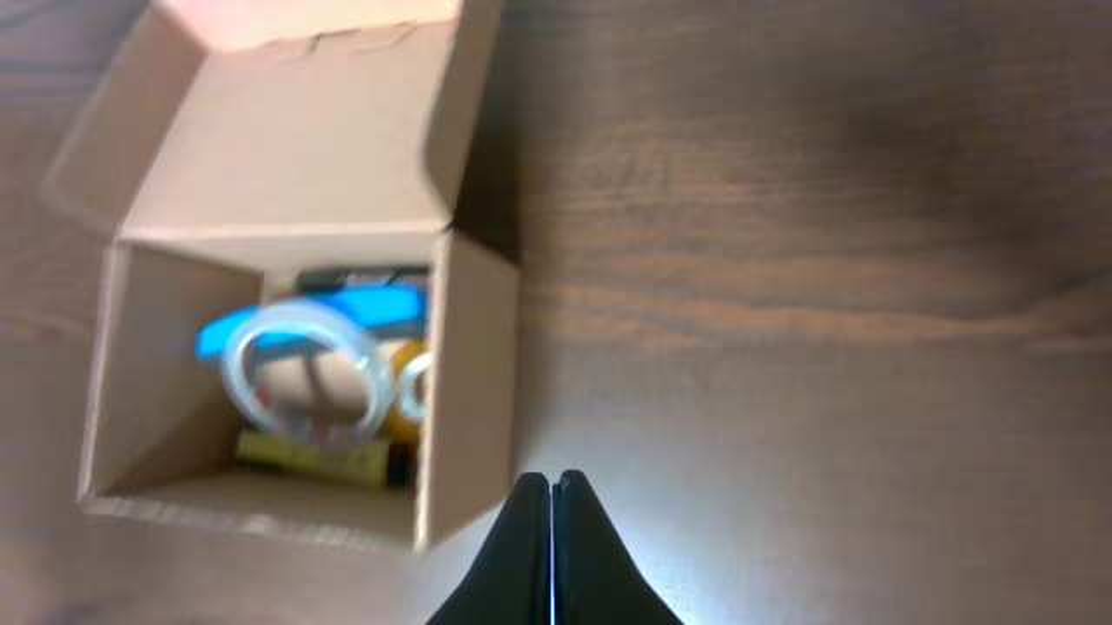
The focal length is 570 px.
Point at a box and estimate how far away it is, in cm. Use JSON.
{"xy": [261, 158], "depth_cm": 28.7}
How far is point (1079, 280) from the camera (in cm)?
25.9
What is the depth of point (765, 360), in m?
0.293
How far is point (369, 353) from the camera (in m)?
0.295
